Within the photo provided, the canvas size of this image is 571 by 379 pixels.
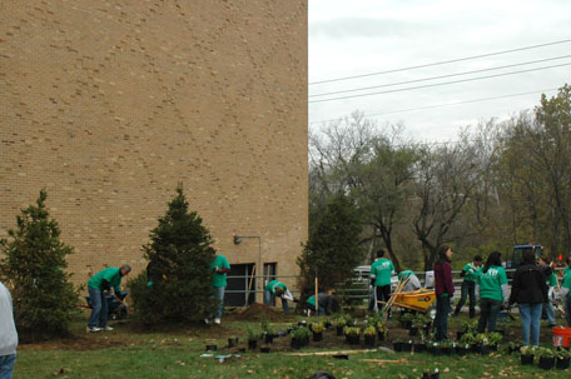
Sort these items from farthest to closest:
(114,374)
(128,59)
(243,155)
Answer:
(243,155)
(128,59)
(114,374)

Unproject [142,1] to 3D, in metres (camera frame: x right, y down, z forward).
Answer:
(-4.47, -5.85, 20.90)

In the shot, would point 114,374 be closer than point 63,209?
Yes

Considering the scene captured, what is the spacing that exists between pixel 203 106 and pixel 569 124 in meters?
25.0

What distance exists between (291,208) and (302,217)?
1051mm

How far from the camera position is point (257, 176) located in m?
26.0

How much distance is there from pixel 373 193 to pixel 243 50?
25.4m

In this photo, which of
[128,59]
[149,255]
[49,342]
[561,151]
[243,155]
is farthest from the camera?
[561,151]

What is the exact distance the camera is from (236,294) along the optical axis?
83.1ft

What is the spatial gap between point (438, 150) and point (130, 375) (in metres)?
46.9

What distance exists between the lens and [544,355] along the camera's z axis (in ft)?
35.0

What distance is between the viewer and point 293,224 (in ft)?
93.0

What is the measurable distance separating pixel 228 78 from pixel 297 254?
815 centimetres

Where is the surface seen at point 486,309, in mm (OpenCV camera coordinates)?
(3894, 2334, 13515)

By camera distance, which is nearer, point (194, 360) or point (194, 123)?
point (194, 360)

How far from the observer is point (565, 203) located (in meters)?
38.2

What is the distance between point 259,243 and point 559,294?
453 inches

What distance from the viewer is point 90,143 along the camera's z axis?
19.0 metres

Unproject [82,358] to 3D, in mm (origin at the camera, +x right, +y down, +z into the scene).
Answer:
(-3452, 2863, 11427)

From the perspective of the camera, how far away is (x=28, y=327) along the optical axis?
13379 millimetres

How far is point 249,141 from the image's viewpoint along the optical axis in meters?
25.7

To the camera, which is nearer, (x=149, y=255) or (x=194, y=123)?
(x=149, y=255)

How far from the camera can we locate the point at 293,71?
28379 mm
